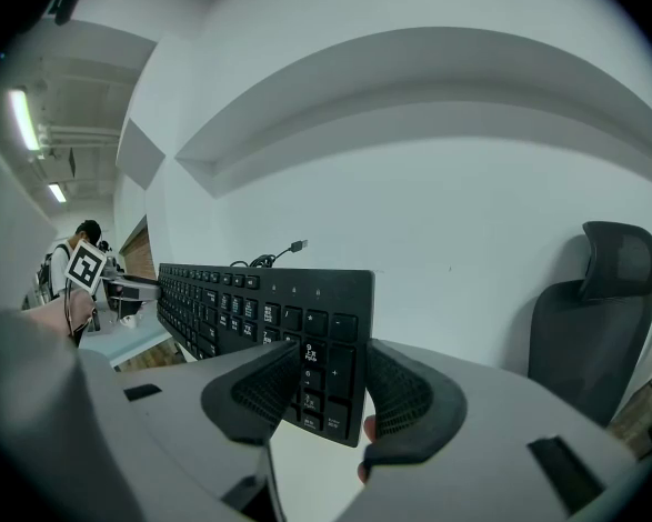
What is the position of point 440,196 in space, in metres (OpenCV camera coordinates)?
(0.240, -0.137, 0.294)

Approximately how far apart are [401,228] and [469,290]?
217mm

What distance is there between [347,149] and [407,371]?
0.428 m

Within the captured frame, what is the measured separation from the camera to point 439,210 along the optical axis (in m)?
0.302

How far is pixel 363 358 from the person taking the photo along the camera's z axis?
0.098 meters

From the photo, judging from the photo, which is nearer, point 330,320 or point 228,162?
point 330,320

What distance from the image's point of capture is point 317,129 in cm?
36.8

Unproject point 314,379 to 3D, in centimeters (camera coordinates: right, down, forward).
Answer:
(-0.9, 8.3, 10.4)

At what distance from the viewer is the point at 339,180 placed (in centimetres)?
37.8

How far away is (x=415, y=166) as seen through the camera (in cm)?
30.1

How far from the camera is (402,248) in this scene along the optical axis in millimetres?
353

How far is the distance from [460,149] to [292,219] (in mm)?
443

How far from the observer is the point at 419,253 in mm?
340

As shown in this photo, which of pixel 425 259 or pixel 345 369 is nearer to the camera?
pixel 345 369

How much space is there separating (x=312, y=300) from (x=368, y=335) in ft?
0.140

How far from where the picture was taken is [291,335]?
0.369 ft

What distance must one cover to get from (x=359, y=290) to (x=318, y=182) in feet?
1.217

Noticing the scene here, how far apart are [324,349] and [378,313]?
1.134 ft

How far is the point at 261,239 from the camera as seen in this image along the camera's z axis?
0.518m

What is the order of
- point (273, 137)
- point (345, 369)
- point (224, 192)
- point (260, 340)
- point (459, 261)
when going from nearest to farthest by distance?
point (345, 369) → point (260, 340) → point (459, 261) → point (273, 137) → point (224, 192)

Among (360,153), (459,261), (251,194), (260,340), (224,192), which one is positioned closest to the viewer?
(260,340)

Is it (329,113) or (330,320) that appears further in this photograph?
(329,113)

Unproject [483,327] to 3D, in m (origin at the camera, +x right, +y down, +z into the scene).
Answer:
(0.388, 0.168, 0.302)
